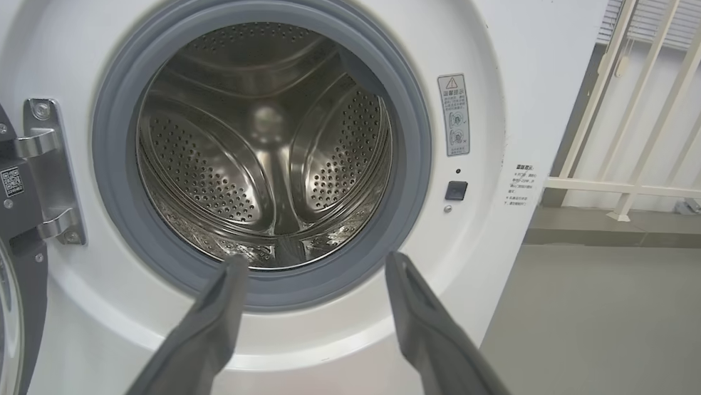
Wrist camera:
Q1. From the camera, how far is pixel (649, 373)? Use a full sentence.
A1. Pixel (649, 373) lies at roughly 89.5 cm from the camera.

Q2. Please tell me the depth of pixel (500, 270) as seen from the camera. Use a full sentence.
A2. Along the camera's viewing axis, pixel (500, 270) is 41.3 cm out.

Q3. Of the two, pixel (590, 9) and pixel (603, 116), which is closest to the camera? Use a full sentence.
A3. Between pixel (590, 9) and pixel (603, 116), the one that comes first in depth is pixel (590, 9).

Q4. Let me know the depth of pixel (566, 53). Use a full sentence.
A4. The estimated depth of pixel (566, 53) from the camera is 32.7 cm.

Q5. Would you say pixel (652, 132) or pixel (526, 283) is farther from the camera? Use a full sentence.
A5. As for pixel (652, 132) and pixel (526, 283), the farther away is pixel (652, 132).

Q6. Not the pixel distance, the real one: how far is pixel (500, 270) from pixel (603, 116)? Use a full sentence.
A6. The actual distance between pixel (500, 270) and pixel (603, 116) is close to 131.7 cm.

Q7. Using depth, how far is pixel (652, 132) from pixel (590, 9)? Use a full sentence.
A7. The straight-line distance between pixel (652, 132) and pixel (590, 9) is 147.8 cm.

